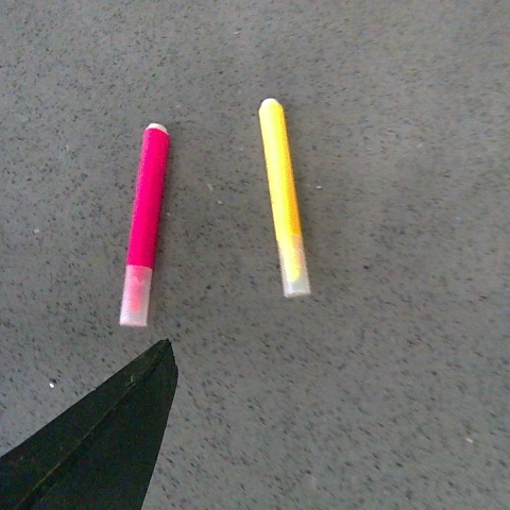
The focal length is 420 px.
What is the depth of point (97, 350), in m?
0.252
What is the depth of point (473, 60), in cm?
28.6
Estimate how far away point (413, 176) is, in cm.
26.6
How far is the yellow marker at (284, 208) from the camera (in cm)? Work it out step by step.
Real size ≈ 13.0 cm
Edges: (269, 98), (297, 294)
Size in pixels = √((297 - 269)² + (294 - 98)²) = 198 px
Depth = focal length · real size / size in pixels = 420 · 13.0 / 198 = 27.6 cm
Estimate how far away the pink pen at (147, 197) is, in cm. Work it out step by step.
Real size ≈ 13.1 cm
Edges: (132, 325), (157, 125)
Size in pixels = √((157 - 132)² + (325 - 125)²) = 202 px
Depth = focal length · real size / size in pixels = 420 · 13.1 / 202 = 27.2 cm
